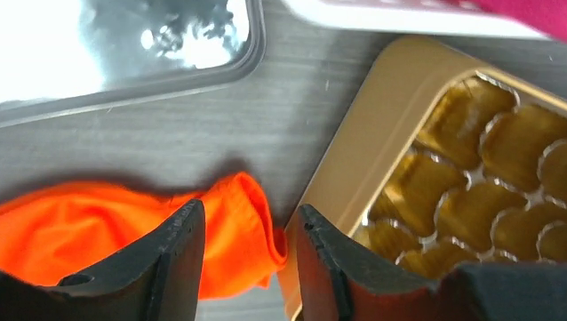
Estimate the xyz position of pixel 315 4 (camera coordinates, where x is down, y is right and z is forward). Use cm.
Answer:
(-4.4, 0.9, 10.8)

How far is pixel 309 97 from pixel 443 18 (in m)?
0.102

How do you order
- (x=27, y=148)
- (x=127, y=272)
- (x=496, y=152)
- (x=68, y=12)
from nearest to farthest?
(x=127, y=272)
(x=68, y=12)
(x=27, y=148)
(x=496, y=152)

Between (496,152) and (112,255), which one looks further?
(496,152)

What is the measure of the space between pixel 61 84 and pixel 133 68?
0.036 metres

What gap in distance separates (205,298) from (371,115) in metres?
0.163

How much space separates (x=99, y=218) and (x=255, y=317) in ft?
0.520

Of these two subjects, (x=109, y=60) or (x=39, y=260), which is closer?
(x=109, y=60)

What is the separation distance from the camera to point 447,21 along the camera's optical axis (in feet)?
0.395

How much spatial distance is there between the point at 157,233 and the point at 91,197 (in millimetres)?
120

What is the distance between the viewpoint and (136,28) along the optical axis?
17.4 cm

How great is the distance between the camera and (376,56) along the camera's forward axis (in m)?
0.211

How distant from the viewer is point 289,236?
0.827ft

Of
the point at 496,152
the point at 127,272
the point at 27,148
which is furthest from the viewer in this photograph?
the point at 496,152

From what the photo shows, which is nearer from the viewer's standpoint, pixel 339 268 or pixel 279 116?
pixel 339 268

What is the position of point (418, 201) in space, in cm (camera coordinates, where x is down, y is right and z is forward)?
(2.5, 8.1, 23.7)

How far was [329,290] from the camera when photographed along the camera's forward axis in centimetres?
7.7

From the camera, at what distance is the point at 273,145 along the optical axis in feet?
0.743

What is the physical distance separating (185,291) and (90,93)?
0.129 m

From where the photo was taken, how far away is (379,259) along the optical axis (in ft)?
0.295

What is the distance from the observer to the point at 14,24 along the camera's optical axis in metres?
0.161

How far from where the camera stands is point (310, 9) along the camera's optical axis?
0.108 metres

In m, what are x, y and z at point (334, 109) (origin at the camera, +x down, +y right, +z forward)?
(-0.029, 0.029, 0.223)
